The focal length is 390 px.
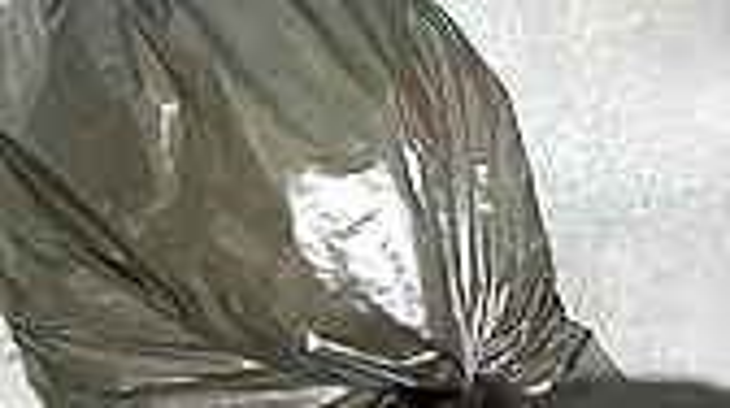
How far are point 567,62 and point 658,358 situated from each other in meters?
0.50

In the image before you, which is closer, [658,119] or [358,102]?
[358,102]

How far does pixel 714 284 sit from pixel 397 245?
889mm

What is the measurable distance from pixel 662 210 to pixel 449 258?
724 millimetres

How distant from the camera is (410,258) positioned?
0.13 metres

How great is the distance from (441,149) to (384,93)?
0.03 m

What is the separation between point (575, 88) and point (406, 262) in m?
0.59

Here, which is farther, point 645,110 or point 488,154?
point 645,110

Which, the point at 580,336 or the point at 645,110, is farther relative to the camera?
the point at 645,110

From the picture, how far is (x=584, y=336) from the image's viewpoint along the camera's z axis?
16.8 cm

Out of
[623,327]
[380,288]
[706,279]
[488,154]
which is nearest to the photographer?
[380,288]

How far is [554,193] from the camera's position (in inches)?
22.24

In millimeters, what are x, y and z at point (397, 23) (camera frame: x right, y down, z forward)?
(12, -68, 147)

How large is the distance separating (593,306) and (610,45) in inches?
16.22

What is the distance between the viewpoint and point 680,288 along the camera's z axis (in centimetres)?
68.5

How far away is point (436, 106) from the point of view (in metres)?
0.14

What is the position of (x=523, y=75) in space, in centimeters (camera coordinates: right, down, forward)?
(22.0, -17.8, 54.6)

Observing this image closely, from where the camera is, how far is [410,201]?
13.0 cm

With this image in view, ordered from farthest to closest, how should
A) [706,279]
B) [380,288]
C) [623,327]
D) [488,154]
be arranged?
1. [706,279]
2. [623,327]
3. [488,154]
4. [380,288]

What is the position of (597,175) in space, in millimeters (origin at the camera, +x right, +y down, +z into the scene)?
(359, -44, 608)

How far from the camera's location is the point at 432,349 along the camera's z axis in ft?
0.41

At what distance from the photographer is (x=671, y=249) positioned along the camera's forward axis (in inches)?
26.74

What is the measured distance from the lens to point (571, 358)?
156 millimetres
